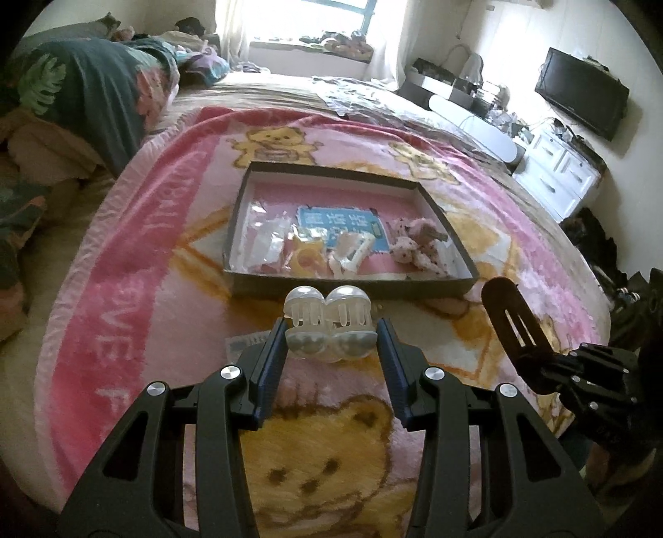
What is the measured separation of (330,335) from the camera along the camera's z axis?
107 millimetres

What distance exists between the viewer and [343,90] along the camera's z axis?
116.3 cm

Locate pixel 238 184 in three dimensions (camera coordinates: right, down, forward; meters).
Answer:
(-0.147, -0.126, 0.373)

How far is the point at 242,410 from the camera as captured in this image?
0.062 metres

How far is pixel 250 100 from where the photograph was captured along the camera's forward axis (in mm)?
751

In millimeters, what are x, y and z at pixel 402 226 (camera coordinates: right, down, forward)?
(97, -51, 332)

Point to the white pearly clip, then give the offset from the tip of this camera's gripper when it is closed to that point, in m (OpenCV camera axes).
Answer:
(327, 327), offset (-0.001, -0.007, -0.021)

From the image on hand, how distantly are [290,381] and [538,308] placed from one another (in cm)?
41.6

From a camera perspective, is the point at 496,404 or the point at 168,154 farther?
the point at 168,154

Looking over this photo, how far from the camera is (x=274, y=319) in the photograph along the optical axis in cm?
23.7

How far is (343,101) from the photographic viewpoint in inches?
34.39

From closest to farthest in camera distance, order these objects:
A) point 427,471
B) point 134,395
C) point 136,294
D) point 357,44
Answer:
point 427,471, point 134,395, point 136,294, point 357,44

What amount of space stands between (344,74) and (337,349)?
300.7cm

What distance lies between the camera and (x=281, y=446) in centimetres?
15.6

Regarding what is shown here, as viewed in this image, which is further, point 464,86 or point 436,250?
point 464,86

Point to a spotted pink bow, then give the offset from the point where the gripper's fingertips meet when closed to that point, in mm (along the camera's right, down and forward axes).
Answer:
(414, 244), offset (104, -59, 175)

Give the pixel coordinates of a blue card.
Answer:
(338, 226)

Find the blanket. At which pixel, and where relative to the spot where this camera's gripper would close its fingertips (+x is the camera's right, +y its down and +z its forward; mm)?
[137, 298], offset (-205, 2, 82)

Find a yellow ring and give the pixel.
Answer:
(307,259)

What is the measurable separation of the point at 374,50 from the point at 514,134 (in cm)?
175.9

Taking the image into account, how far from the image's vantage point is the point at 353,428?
0.177 meters

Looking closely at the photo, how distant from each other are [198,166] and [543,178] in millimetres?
1835

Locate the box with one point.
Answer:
[409, 287]
